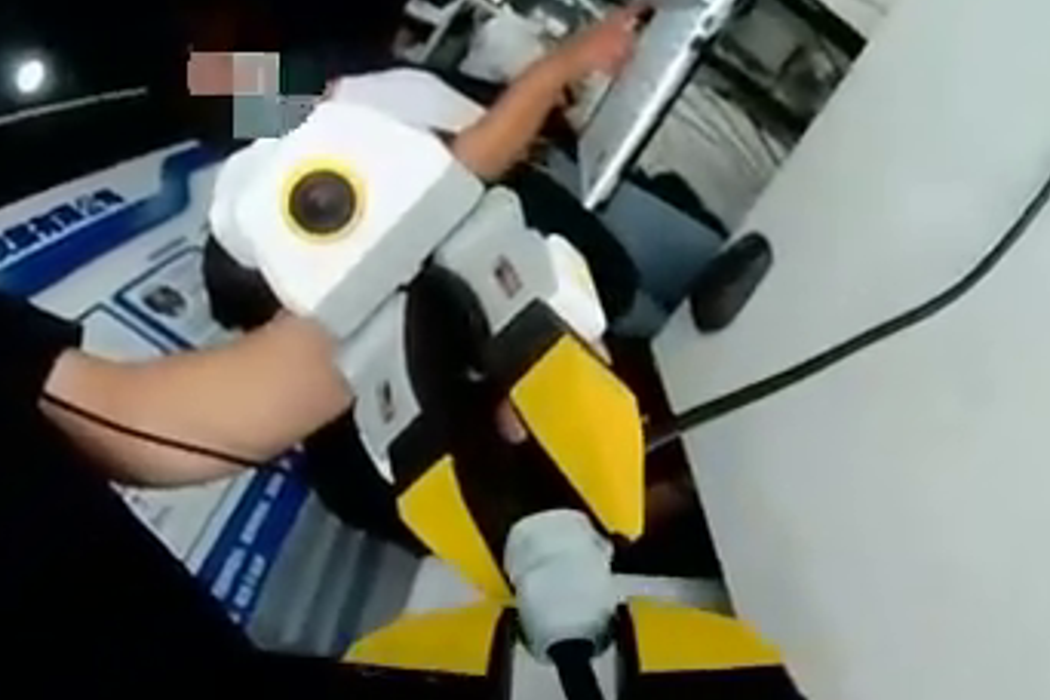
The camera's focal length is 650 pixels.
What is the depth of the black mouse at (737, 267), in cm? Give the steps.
True span ≈ 9.2 cm
Endpoints: (698, 324), (759, 236)
Span in the image = √((759 - 698)² + (324 - 236)²) = 107 px
Distance from the camera = focal length · true span / span in the image = 650 · 9.2 / 107 = 55.9 cm
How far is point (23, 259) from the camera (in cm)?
138.6
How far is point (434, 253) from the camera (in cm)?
21.8
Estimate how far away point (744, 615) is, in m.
0.322
